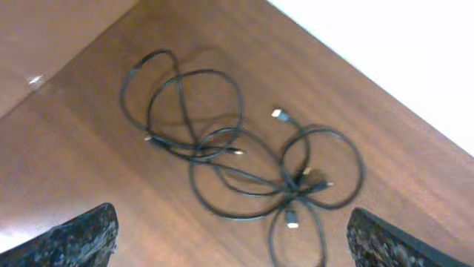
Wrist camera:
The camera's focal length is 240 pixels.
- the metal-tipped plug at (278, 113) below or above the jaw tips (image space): above
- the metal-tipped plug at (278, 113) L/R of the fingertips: right
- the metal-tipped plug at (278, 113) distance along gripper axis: 34.6 centimetres
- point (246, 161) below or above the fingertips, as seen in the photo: above
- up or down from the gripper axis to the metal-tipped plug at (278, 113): down
